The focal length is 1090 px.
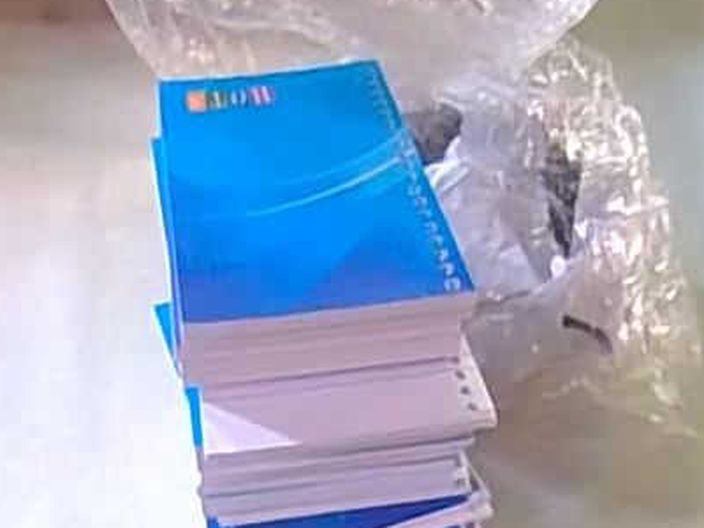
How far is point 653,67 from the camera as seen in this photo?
70.3cm

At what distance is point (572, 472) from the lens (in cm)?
47.4

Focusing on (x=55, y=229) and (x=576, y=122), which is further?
(x=55, y=229)

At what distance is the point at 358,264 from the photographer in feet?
1.020

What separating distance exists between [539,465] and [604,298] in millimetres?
79

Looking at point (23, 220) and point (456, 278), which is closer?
point (456, 278)

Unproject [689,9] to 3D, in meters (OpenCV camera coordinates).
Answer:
(0.234, -0.177, 0.755)

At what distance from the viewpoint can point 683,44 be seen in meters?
0.724

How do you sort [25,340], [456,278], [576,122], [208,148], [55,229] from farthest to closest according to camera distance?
[55,229] > [25,340] > [576,122] > [208,148] > [456,278]

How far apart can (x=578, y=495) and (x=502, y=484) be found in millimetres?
32

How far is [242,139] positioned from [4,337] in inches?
9.45

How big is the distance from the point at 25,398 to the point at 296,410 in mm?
242

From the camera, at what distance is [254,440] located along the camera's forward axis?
0.301m

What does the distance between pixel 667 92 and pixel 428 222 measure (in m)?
0.418

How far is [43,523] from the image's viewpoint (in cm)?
45.6

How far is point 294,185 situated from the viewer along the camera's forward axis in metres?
0.341

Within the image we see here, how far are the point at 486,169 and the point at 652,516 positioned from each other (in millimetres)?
160

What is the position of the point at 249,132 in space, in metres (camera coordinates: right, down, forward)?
(-0.035, -0.044, 0.362)

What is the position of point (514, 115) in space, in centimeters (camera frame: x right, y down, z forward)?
(7.0, -6.4, 46.7)

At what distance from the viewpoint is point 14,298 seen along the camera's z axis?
56.0cm

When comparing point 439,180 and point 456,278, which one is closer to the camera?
point 456,278

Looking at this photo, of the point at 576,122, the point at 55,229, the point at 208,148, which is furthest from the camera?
the point at 55,229

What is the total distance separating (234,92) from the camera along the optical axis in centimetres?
38.0
